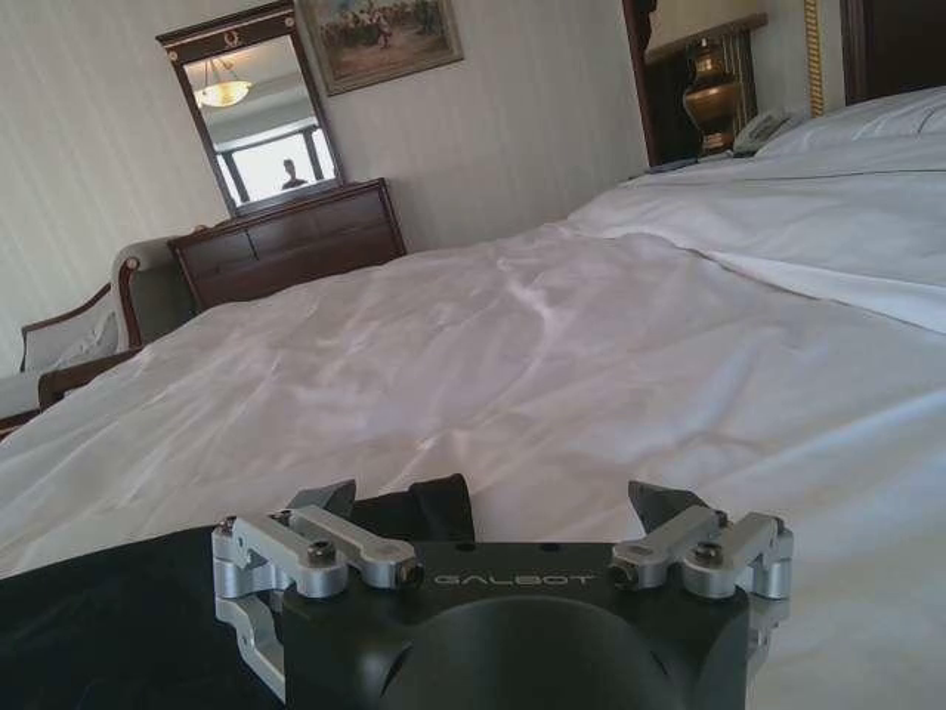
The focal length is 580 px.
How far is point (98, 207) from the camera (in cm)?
325.8
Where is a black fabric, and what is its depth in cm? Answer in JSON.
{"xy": [113, 627], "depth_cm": 31.7}
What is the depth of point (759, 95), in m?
2.305
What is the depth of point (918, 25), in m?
1.544
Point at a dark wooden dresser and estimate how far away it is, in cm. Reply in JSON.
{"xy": [343, 230], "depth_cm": 300.4}
